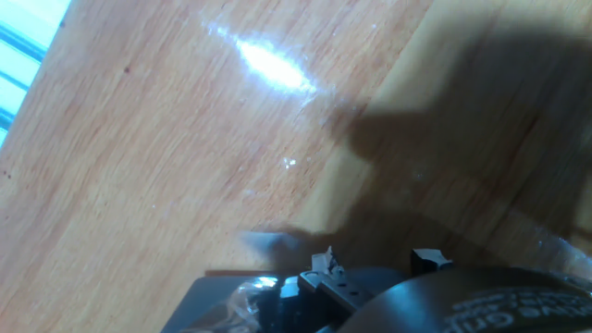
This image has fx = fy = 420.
Q1. Give me the range from the camera to the spot at pixel (156, 157).
(A) 24.0 cm
(B) 13.2 cm
A1. (A) 24.0 cm

Q2. Give an estimate of the distance between the spot at pixel (290, 186) and the spot at pixel (371, 86).
(A) 7.2 cm
(B) 3.6 cm
(C) 5.1 cm
A2. (A) 7.2 cm

Q3. camera to the spot at pixel (371, 86) distance pls
(A) 14.8 cm
(B) 23.1 cm
A3. (B) 23.1 cm

Q4. i need the depth for the spot at pixel (424, 60)
(A) 22.8 cm
(B) 83.8 cm
(C) 43.7 cm
(D) 160.5 cm
A4. (A) 22.8 cm

Q5. Camera-to-spot at pixel (290, 186) range?
(A) 24.2 cm
(B) 46.2 cm
(C) 88.2 cm
A5. (A) 24.2 cm

